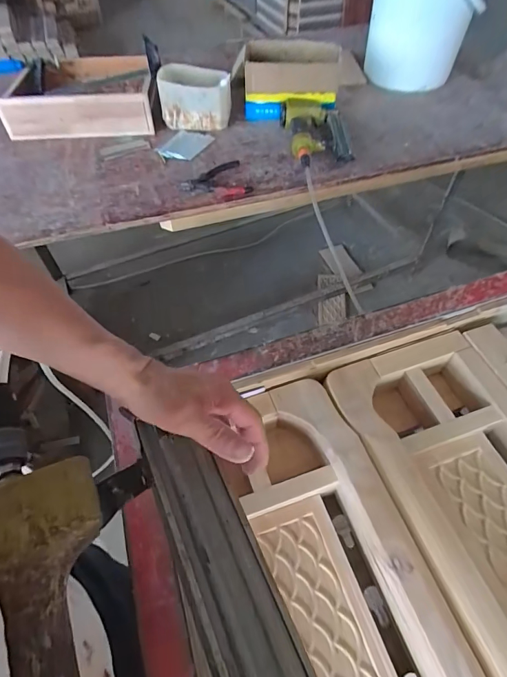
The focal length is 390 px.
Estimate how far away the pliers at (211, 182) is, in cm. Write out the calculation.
Opposite edges: (181, 186), (252, 190)
Real size across the view ≈ 16.4 cm
Apparent size = sqrt((252 - 181)^2 + (190 - 186)^2) = 71 px
Depth = focal length * real size / apparent size = 390 * 16.4 / 71 = 90.1 cm
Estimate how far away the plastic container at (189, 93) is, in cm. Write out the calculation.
Opposite edges: (158, 96), (231, 96)
Real size across the view ≈ 19.0 cm
Apparent size = 231 - 158 = 73 px
Depth = focal length * real size / apparent size = 390 * 19.0 / 73 = 101.5 cm
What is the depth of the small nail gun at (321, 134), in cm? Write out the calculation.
Opposite edges: (286, 101), (353, 160)
Real size across the view ≈ 22.4 cm
Apparent size = sqrt((353 - 286)^2 + (160 - 101)^2) = 89 px
Depth = focal length * real size / apparent size = 390 * 22.4 / 89 = 98.2 cm
